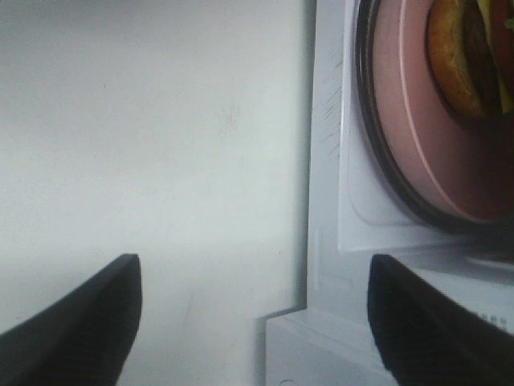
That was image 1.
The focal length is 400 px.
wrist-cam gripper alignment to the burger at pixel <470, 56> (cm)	14.4 to the right, 5.2 up
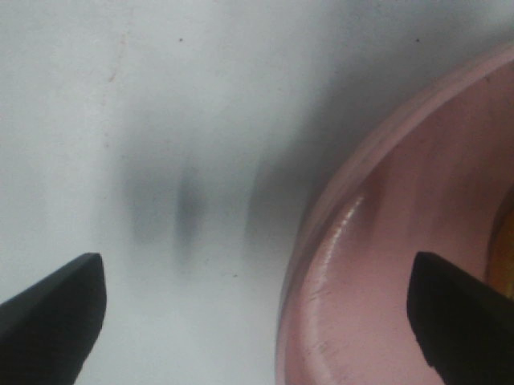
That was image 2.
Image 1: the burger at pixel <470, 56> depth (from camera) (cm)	26.7
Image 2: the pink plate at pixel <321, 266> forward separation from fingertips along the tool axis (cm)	2.7
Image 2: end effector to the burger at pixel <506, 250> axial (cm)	2.3
